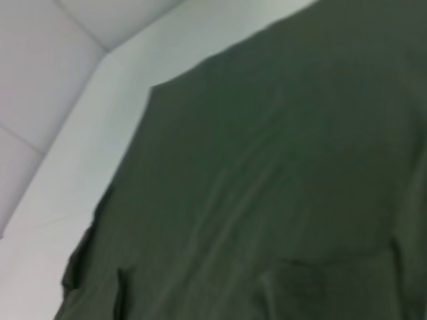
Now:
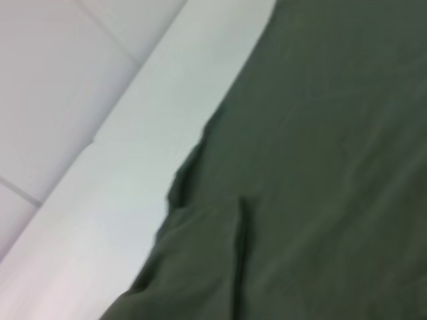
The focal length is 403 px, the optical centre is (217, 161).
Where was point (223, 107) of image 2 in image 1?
[110, 189]
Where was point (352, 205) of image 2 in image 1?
[195, 262]
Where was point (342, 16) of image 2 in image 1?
[194, 102]
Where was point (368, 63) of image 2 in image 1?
[209, 142]
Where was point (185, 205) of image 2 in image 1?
[78, 286]
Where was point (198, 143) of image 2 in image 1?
[90, 225]
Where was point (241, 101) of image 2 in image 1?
[124, 182]
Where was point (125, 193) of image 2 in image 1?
[30, 284]
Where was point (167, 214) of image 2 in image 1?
[62, 298]
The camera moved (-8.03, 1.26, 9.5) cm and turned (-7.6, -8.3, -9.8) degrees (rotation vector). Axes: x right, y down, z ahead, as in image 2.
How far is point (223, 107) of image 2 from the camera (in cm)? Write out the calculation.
Same point in image 1: (110, 189)
Lens distortion: small
Corrected for the turn = (110, 189) rotated by (7.6, 8.3, 9.8) degrees = (172, 122)
Parallax in x = 172 - 223 = -51 px
Pixels from centre = 172 - 217 = -45 px
Depth = (focal length · move right - pixels from centre · move ahead) / parallax = (403 · (-8.03) - (-45) · 9.5) / (-51) = (-3236.09 - (-427.5)) / (-51) = -2808.59 / (-51) = 55.1 cm
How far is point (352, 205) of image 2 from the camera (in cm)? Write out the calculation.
Same point in image 1: (195, 262)
Lens distortion: small
Corrected for the turn = (195, 262) rotated by (7.6, 8.3, 9.8) degrees = (241, 207)
Parallax in x = 241 - 352 = -111 px
Pixels from centre = 241 - 217 = 24 px
Depth = (focal length · move right - pixels from centre · move ahead) / parallax = (403 · (-8.03) - 24 · 9.5) / (-111) = (-3236.09 - 228) / (-111) = -3464.09 / (-111) = 31.2 cm
